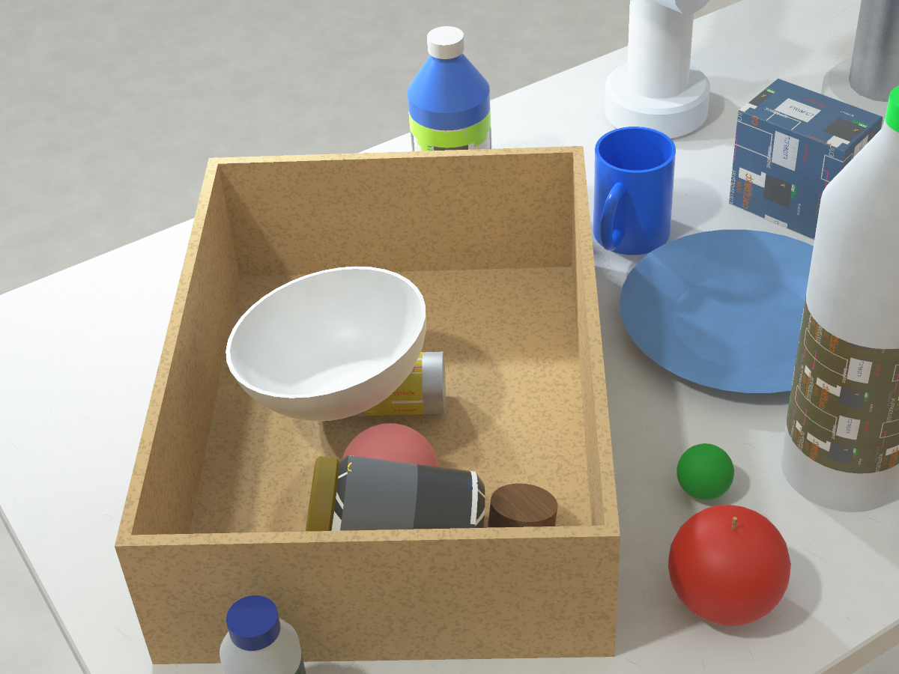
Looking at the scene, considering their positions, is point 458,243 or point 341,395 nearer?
point 341,395

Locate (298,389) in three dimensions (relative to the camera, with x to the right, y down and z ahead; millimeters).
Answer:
(-110, 39, 1039)

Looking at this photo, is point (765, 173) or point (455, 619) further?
point (765, 173)

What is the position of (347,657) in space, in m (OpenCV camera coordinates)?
(-0.066, 0.207, 0.919)

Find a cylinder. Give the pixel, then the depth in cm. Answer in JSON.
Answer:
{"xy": [522, 507], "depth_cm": 96.0}

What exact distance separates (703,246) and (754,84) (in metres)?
0.28

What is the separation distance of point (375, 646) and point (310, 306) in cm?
27.8

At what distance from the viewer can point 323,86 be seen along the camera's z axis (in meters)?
2.80

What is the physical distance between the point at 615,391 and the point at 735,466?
114 mm

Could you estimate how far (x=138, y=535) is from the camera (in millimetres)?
853

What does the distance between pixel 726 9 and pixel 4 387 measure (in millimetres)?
846

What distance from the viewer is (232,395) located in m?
1.11

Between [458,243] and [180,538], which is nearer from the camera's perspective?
[180,538]

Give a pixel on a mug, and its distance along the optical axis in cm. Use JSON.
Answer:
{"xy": [631, 194], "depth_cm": 117.2}

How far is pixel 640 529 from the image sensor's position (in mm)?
991

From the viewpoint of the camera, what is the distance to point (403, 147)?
1351mm

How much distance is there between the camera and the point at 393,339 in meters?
1.05

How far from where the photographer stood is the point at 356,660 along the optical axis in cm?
92.2

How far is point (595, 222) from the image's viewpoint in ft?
4.01
